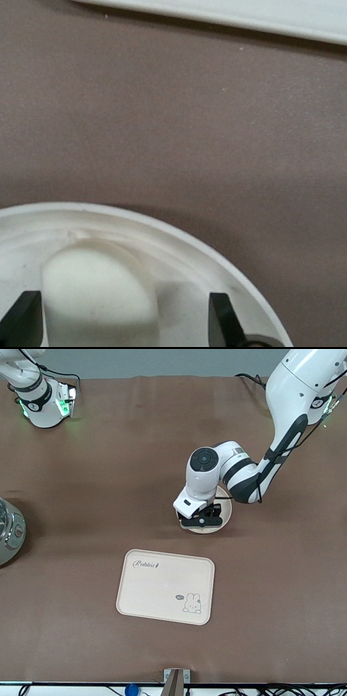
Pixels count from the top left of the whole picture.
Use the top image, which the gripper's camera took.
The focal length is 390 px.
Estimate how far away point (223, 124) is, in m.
0.172
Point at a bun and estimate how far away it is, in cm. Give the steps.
Position in the image: (99, 318)
Opposite edges: (47, 335), (158, 319)
Size in the image = √((158 − 47)² + (335 − 319)²) = 112 px
Actual size ≈ 4.1 cm
Distance = focal length × actual size / size in the image = 390 × 4.1 / 112 = 14.3 cm
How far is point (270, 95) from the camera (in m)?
0.171
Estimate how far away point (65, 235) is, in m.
0.166
